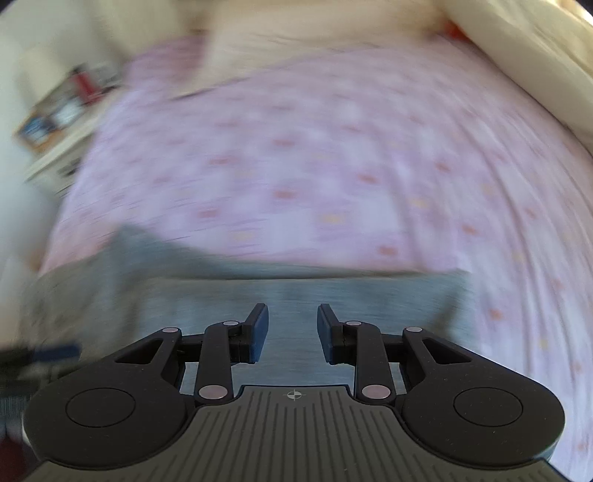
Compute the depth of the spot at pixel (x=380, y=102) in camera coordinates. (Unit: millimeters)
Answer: About 309 millimeters.
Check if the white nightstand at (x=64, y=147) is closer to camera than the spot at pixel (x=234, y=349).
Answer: no
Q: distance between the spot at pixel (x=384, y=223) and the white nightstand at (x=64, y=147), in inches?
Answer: Close to 39.5 inches.
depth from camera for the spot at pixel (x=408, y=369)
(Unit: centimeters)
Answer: 7.7 centimeters.
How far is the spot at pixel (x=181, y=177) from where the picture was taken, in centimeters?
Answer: 31.1 centimeters.
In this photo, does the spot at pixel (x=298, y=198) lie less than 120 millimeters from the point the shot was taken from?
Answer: no
